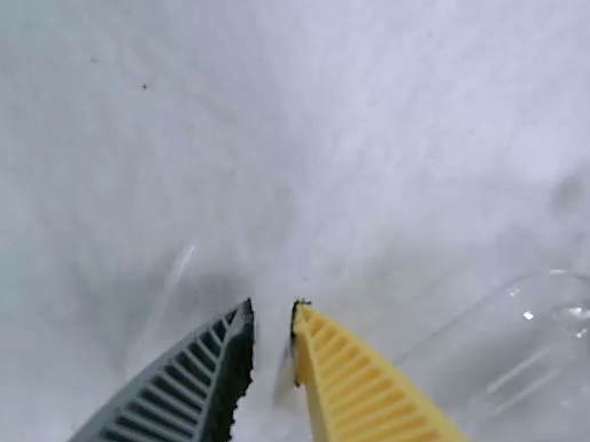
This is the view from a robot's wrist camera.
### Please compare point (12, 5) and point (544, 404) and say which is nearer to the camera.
point (12, 5)

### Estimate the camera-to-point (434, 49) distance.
~0.128 m

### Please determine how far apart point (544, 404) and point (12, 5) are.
~0.169 m

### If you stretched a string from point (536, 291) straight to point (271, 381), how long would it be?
~0.075 m

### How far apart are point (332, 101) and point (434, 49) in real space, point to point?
~0.028 m

